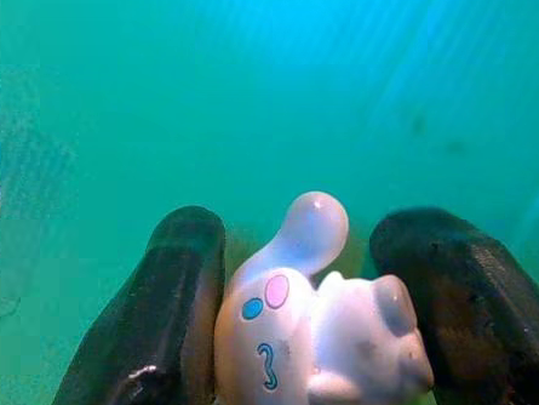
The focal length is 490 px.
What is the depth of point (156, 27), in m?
0.118
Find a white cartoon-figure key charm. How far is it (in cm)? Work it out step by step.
Location: (310, 358)
Endpoints: (223, 304), (427, 390)
Size in the image = sqrt((427 - 223)^2 + (390 - 304)^2) = 221 px
True size: about 3.7 cm
Distance from the camera = focal length * true size / size in the image = 490 * 3.7 / 221 = 8.2 cm
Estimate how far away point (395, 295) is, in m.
0.080
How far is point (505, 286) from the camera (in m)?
0.066
